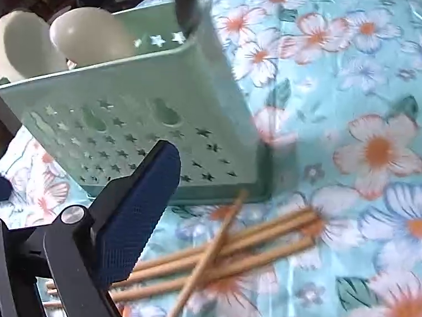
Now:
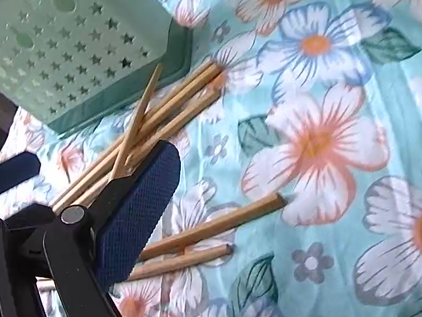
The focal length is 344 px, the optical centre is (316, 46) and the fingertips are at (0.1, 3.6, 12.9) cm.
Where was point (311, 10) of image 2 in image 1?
[418, 191]
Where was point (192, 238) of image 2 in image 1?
out of view
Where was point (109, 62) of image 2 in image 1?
[189, 170]
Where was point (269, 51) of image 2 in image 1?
[373, 218]
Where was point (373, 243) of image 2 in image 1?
out of view
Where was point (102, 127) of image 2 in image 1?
[163, 225]
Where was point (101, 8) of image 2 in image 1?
[209, 133]
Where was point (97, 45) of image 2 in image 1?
[185, 156]
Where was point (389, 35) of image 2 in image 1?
out of view
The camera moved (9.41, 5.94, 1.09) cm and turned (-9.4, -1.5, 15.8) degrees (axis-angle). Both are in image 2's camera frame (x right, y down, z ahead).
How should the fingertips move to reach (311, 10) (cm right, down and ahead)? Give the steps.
Match in image 1: (418, 191)
Lens distortion: too large to triangulate
Estimated depth ≈ 20.6 cm
Right of the camera = (x − centre x) × depth ÷ focal length = (311 − 316) × 20.6 ÷ 344 = -0.3 cm
Down from the camera = (y − centre y) × depth ÷ focal length = (10 − 46) × 20.6 ÷ 344 = -2.2 cm
From the fingertips = (right, down, depth) − fingertips = (-0.3, -2.2, 20.6) − (0.1, 3.6, 12.9) = (-0.4, -5.8, 7.7) cm
Between the fingers? no
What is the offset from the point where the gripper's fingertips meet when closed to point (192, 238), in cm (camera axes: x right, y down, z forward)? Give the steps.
Match in image 1: out of view, so can't triangulate
Estimated depth ≈ 14.7 cm
Right of the camera ≈ -6.3 cm
Down from the camera ≈ 9.7 cm
From the fingertips = (right, down, depth) − fingertips = (-6.3, 9.7, 14.7) − (0.1, 3.6, 12.9) = (-6.4, 6.1, 1.8) cm
Between the fingers? no
